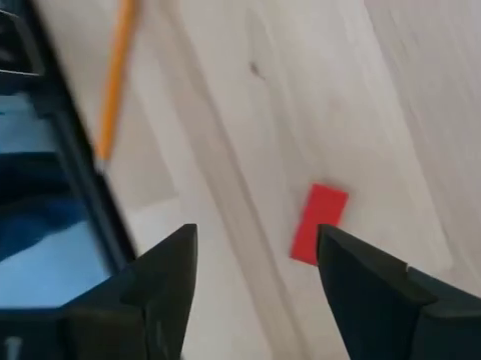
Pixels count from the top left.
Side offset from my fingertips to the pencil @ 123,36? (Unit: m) Close to 0.078 m to the left.
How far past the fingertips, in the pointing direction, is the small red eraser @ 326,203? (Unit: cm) It's 7.3 cm.
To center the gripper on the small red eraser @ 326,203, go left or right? Right, as far as I can tell.
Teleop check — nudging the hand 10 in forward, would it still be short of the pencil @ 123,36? no
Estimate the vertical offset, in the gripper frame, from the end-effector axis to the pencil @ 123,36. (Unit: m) For the arm to point straight at the pencil @ 123,36, its up/down shift in the gripper's own frame is 0.068 m up.
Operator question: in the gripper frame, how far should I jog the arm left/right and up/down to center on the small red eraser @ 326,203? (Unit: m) Move the gripper 0.043 m to the right and 0.022 m down.
